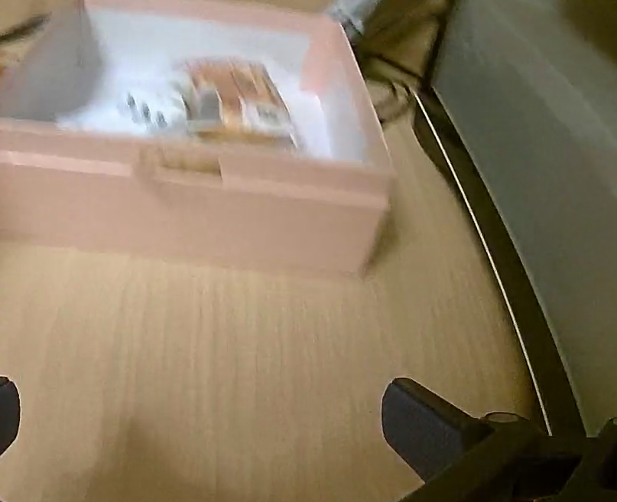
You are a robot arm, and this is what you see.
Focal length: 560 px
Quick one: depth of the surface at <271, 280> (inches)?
Around 11.2 inches.
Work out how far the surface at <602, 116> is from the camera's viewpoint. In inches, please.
Around 9.1 inches.
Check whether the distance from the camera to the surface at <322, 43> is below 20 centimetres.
No.
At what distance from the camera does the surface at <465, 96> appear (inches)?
Around 14.3 inches.
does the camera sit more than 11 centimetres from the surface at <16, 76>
Yes.
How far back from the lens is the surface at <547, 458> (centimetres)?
Around 8.2 centimetres.
